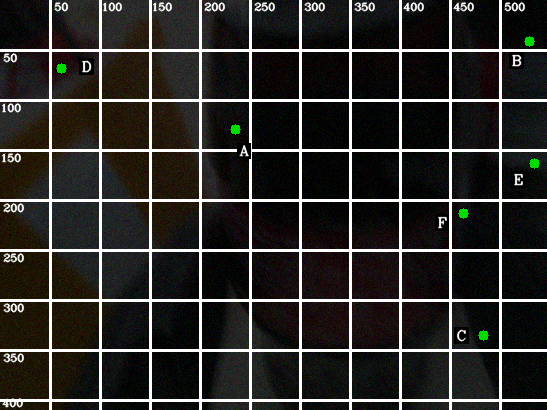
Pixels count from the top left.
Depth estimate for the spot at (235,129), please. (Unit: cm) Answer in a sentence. The spot at (235,129) appears at a camera distance of 6.3 cm.
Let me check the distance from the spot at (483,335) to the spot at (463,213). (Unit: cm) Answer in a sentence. The distance of the spot at (483,335) from the spot at (463,213) is about 2.5 cm.
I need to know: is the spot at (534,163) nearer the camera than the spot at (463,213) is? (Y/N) N
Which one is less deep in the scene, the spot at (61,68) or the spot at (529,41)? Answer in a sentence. Checking the spot at (61,68) against the spot at (529,41), the one with less depth is the spot at (529,41).
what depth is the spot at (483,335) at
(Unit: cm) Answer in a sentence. Relative to the camera, the spot at (483,335) sits at a depth of 7.6 cm.
